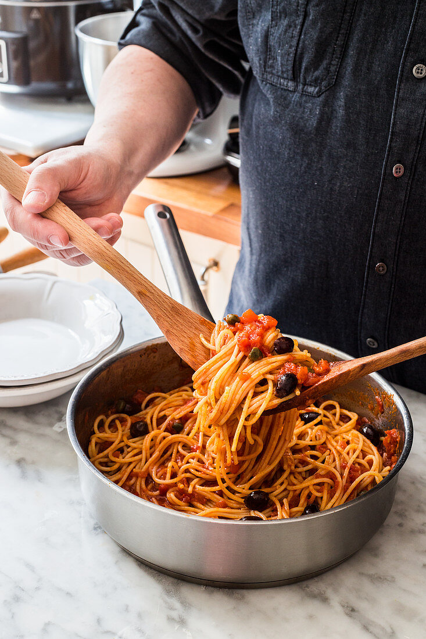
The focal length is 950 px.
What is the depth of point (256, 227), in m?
1.053
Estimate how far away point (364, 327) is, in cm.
100.7
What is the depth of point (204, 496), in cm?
84.6
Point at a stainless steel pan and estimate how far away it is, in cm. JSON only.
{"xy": [223, 537], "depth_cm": 70.2}
